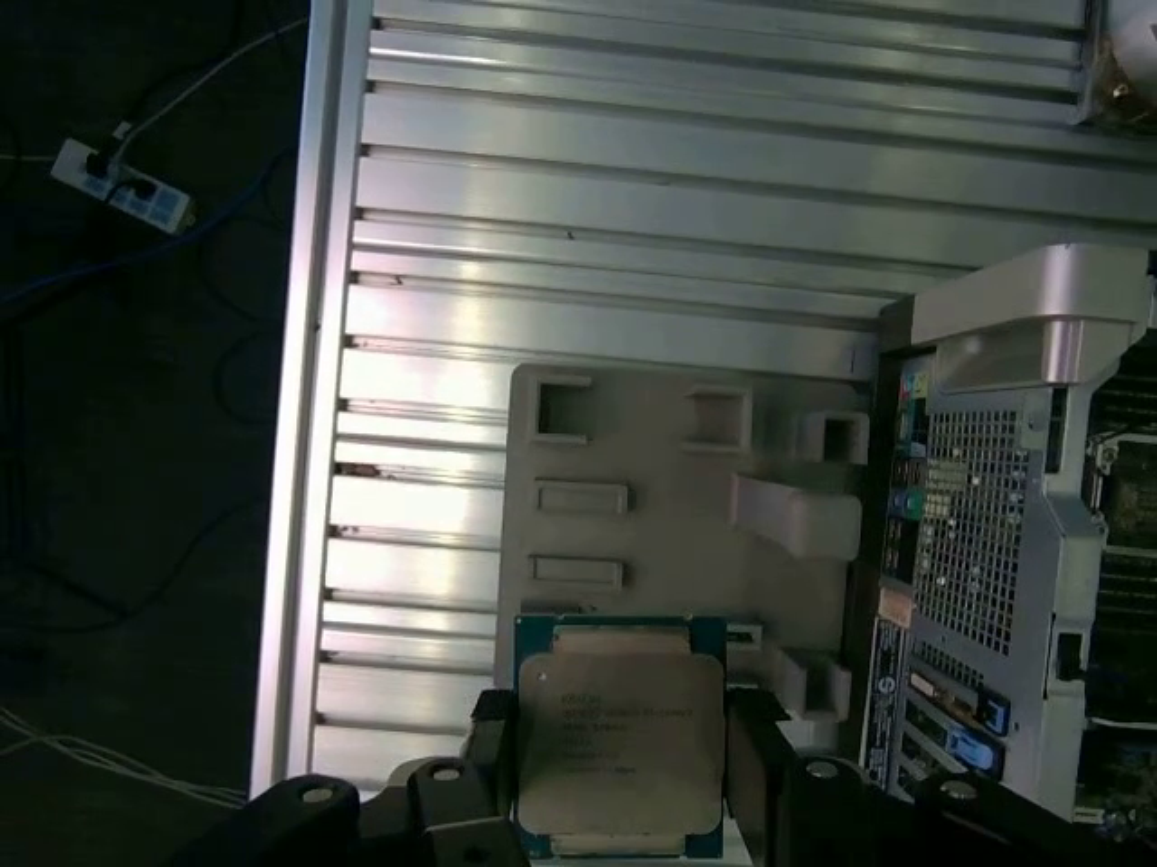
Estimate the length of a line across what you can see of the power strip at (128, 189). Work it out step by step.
Physical span ≈ 24.5 cm
Opposite edges: (59, 157), (193, 220)
Span in the image = √((193 - 59)² + (220 - 157)²) = 148 px
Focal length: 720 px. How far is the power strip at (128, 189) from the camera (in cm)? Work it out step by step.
Distance from the camera = focal length × physical span / span in the image = 720 × 24.5 / 148 = 119.2 cm
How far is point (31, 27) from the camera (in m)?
1.244
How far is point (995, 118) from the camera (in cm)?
45.4
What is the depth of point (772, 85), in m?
0.449
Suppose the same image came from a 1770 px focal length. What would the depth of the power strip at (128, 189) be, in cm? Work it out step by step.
Distance from the camera = focal length × physical span / span in the image = 1770 × 24.5 / 148 = 293.0 cm
